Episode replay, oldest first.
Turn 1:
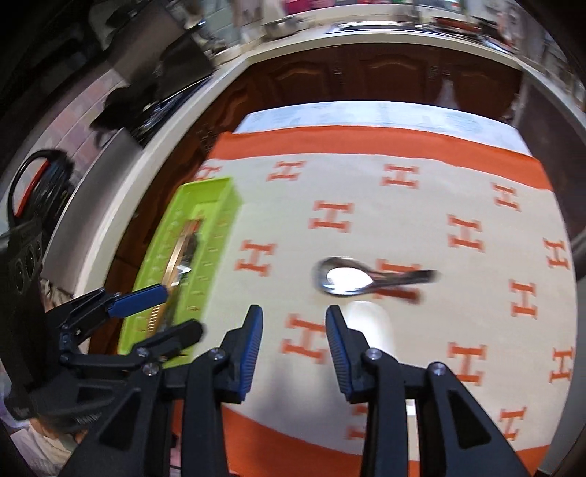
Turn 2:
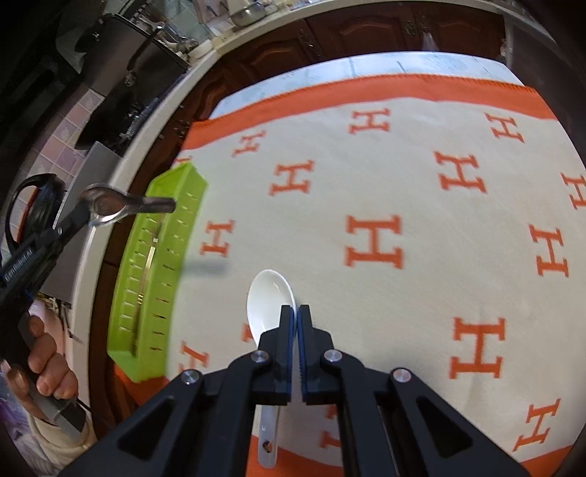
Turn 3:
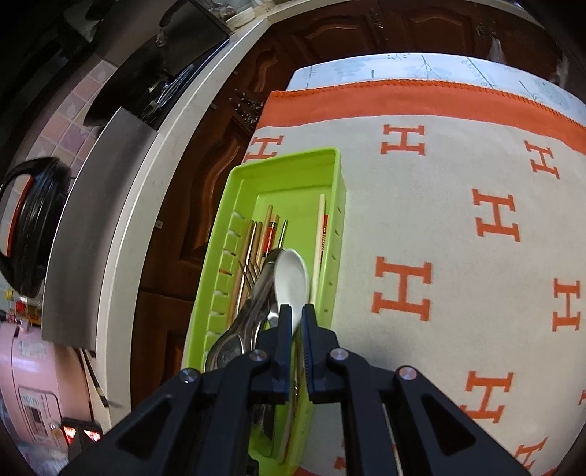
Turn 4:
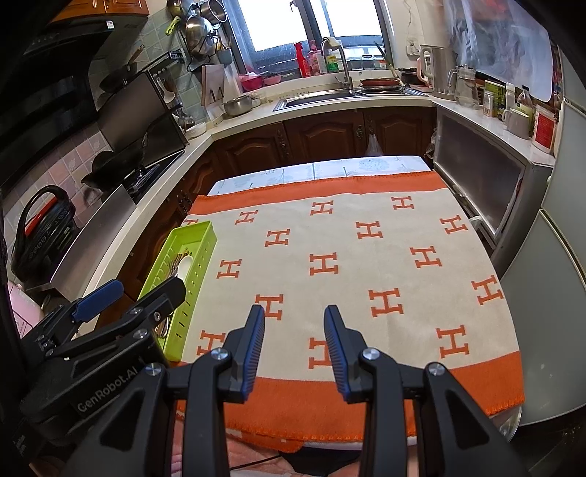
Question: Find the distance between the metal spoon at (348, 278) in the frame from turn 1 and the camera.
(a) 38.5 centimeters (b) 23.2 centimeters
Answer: b

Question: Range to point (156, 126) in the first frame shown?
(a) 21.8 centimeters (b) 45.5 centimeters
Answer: b

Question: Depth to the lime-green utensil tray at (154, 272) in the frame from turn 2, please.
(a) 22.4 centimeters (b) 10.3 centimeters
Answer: a

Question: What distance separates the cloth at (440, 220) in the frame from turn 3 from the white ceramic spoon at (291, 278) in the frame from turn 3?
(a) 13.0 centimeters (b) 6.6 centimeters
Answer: a

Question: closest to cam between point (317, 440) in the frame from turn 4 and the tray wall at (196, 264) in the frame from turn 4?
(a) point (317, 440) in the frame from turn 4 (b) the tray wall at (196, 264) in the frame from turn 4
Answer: a

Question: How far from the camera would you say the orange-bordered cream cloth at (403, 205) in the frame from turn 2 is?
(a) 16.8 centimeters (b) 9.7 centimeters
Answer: a

